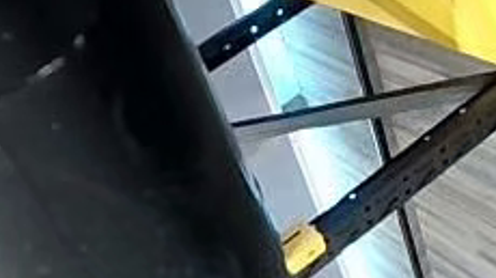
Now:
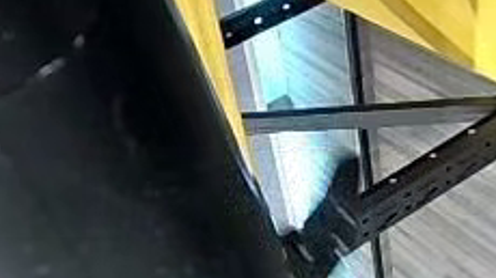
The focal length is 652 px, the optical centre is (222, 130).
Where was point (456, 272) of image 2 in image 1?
[487, 247]
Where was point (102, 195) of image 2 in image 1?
on the gripper
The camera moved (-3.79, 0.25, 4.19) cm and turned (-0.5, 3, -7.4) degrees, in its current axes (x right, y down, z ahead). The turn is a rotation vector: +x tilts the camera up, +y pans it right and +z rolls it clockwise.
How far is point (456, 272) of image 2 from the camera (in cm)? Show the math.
In image 1: (487, 247)
Lens distortion: small
With the camera's turn undone = (487, 247) rotated by (0.5, -3, 7.4) degrees = (431, 269)
Disparity in x = 431 - 456 = -25 px
Pixels from centre = 431 - 222 = 209 px
Depth = (focal length · move right - pixels from centre · move ahead) / disparity = (652 · (-3.79) - 209 · 4.19) / (-25) = (-2471.08 - 875.71) / (-25) = -3346.79 / (-25) = 133.9 cm
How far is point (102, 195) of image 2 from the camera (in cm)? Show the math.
In image 1: it moves with the camera, so can't triangulate
Estimated depth ≈ 6.0 cm
